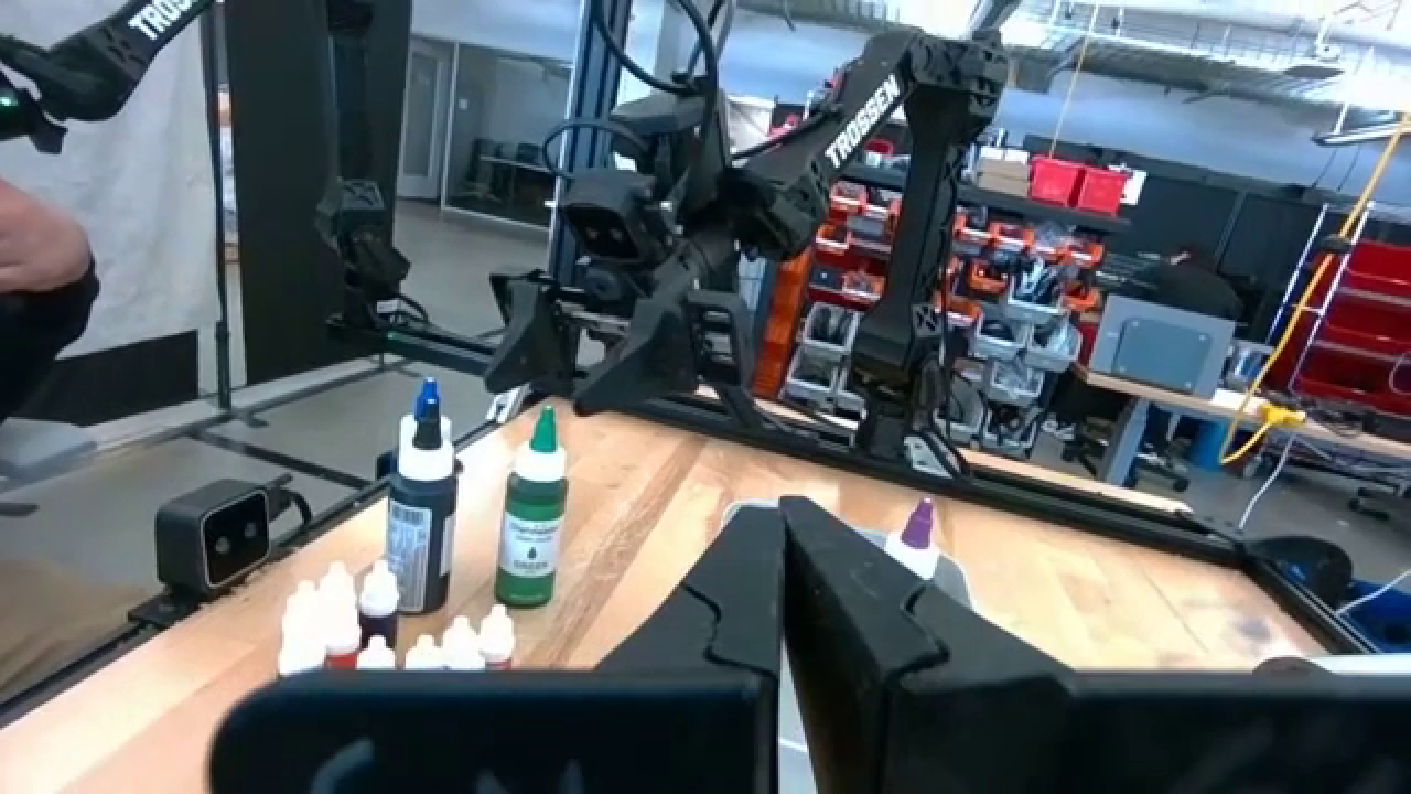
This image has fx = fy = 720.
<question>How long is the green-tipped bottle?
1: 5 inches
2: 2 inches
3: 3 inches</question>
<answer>1</answer>
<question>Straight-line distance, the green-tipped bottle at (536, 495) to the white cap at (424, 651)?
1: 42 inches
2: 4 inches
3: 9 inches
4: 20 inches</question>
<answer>2</answer>
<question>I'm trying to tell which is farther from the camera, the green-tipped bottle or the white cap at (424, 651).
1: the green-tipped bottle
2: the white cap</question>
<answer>1</answer>
